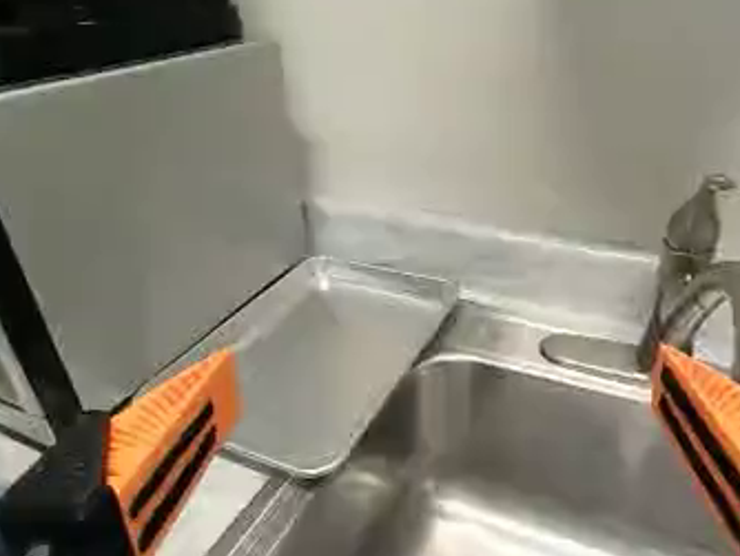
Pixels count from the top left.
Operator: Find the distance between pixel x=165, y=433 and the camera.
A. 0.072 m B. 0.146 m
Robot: B. 0.146 m
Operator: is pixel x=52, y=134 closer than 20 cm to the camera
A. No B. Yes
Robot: A. No
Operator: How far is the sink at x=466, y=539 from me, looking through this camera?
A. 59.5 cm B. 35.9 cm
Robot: A. 59.5 cm
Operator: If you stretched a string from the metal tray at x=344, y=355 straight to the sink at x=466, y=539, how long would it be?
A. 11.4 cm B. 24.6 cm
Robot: B. 24.6 cm
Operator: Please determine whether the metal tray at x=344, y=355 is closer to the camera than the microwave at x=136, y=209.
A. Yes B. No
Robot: B. No
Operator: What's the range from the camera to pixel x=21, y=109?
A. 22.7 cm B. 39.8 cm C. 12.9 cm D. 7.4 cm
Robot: B. 39.8 cm
